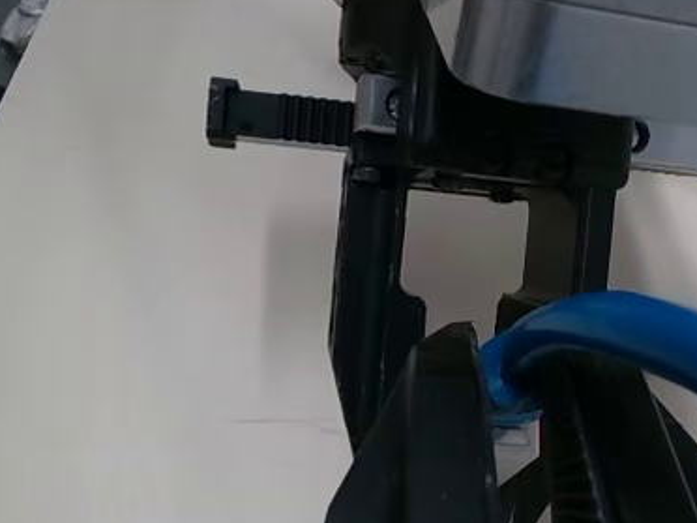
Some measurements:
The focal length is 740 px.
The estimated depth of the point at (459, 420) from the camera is 0.070 m.
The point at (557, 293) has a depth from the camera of 0.125 m.
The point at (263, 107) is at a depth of 0.143 m.
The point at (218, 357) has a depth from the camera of 0.173 m.
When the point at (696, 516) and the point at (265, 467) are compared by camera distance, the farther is the point at (265, 467).
